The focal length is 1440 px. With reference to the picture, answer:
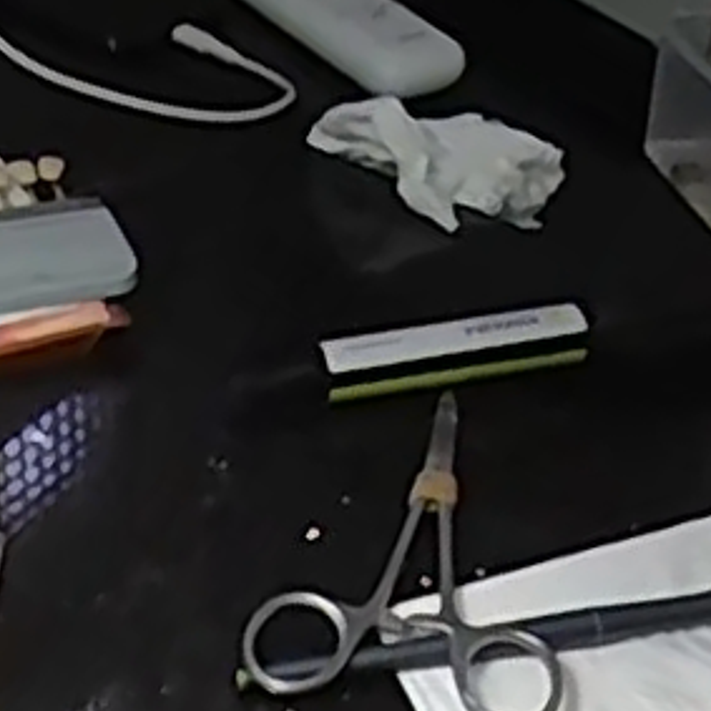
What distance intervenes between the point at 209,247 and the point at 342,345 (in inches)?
2.96

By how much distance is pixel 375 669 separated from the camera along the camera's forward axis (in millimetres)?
323

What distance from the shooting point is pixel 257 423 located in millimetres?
389

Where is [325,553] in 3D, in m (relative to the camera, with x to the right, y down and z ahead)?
(-0.008, 0.050, 0.357)

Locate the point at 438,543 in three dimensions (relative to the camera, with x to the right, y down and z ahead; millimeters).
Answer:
(20, 47, 355)

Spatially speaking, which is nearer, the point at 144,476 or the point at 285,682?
the point at 285,682

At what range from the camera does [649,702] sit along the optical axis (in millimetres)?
325

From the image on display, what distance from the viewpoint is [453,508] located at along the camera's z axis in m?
0.360

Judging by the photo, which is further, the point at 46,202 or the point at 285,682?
the point at 46,202

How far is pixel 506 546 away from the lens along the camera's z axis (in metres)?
0.363

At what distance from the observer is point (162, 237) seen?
440 millimetres

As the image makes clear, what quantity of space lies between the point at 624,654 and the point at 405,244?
0.645 ft

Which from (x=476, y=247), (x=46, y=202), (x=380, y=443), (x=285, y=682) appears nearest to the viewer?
(x=285, y=682)

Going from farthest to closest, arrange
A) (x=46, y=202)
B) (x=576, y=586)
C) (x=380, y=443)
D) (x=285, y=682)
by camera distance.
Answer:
1. (x=46, y=202)
2. (x=380, y=443)
3. (x=576, y=586)
4. (x=285, y=682)

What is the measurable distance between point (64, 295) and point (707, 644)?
0.647 feet

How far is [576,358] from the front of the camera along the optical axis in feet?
1.356

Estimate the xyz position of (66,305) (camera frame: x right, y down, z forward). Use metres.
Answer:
(-0.082, -0.014, 0.405)

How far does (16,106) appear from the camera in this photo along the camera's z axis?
474mm

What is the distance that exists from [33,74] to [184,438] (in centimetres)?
16.7

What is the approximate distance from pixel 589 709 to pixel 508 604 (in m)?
0.032

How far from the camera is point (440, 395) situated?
406mm

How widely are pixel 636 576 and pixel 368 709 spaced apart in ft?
0.256
